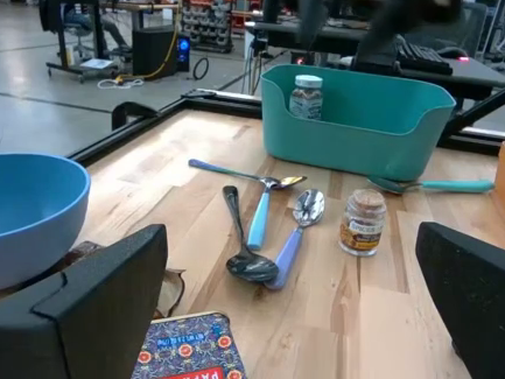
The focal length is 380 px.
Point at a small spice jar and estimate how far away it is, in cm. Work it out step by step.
Location: (308, 97)
Endpoints: (291, 95), (321, 98)
Apparent size = √((321 - 291)² + (98 - 95)²) = 30 px
Real size ≈ 4.7 cm
Distance from the camera = focal length · real size / apparent size = 380 · 4.7 / 30 = 59.5 cm
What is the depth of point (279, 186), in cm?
48.3
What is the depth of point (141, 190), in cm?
45.9
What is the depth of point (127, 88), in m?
4.260
